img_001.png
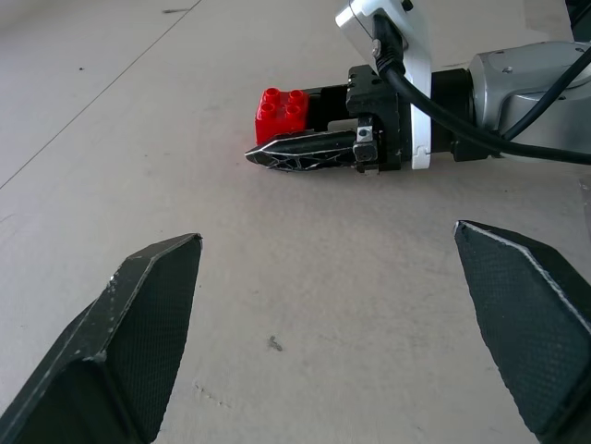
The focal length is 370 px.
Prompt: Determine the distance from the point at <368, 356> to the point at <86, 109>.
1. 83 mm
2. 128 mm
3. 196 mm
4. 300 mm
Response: 4

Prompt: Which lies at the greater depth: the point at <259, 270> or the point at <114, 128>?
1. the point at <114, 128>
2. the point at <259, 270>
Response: 1

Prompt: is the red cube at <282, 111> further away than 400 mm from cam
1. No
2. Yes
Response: 1

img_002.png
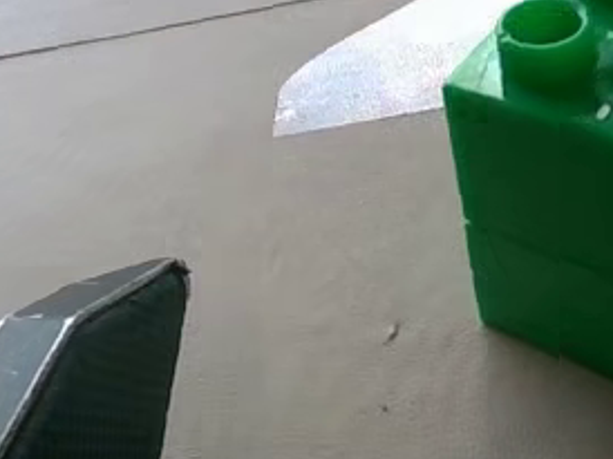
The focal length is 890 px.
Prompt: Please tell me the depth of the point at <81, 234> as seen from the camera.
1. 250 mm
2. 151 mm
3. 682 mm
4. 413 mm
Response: 2

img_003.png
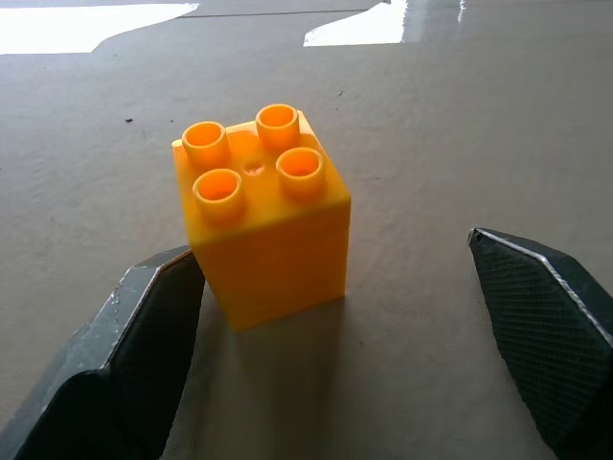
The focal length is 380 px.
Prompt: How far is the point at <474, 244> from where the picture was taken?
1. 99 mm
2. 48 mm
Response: 1

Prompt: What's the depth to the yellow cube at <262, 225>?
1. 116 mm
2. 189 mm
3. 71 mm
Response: 3

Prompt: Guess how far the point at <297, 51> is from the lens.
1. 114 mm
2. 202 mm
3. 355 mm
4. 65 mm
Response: 2

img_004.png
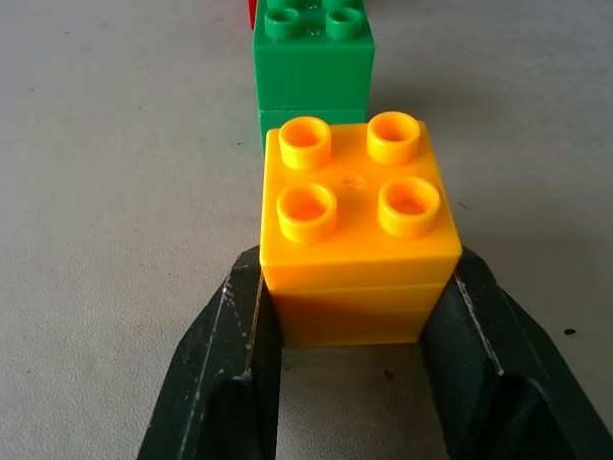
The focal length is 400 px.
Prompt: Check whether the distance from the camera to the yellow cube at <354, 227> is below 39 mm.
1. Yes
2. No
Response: 2

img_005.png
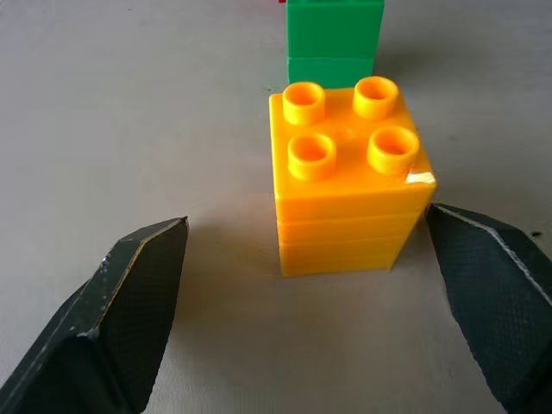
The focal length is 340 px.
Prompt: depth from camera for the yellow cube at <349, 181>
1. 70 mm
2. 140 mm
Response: 1

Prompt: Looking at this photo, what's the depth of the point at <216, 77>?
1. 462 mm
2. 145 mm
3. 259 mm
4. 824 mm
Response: 2

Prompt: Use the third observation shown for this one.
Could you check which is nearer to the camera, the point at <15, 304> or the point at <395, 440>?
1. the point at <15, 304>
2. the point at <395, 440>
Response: 2

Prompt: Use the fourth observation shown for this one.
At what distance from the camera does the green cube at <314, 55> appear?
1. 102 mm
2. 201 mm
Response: 1

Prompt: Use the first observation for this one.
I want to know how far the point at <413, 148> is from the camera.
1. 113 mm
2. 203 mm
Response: 2

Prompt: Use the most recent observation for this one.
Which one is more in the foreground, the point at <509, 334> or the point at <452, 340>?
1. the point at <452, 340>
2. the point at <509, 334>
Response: 2

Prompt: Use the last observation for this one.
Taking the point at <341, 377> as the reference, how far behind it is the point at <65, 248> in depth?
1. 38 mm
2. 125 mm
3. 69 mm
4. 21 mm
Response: 4

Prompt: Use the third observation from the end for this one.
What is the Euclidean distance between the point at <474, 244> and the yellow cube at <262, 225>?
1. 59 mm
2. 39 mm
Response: 1

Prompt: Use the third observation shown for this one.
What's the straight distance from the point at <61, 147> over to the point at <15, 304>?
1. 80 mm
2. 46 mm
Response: 1

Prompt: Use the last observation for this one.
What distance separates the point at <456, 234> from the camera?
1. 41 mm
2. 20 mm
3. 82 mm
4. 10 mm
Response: 3

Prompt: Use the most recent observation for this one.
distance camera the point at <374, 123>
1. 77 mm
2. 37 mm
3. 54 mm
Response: 1

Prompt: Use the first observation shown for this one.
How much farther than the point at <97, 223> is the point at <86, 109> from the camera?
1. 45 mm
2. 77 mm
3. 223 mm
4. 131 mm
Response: 2

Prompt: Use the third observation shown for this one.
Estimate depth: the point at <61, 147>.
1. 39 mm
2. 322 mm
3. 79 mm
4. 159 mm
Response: 4

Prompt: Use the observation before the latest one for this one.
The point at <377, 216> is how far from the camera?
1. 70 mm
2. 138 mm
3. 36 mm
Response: 1

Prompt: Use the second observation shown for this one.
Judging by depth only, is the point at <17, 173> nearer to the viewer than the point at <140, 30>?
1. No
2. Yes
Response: 2

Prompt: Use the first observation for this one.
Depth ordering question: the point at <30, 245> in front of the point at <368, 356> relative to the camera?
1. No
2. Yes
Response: 1

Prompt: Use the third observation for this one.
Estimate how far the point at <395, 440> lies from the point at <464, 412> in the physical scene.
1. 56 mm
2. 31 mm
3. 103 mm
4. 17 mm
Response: 4

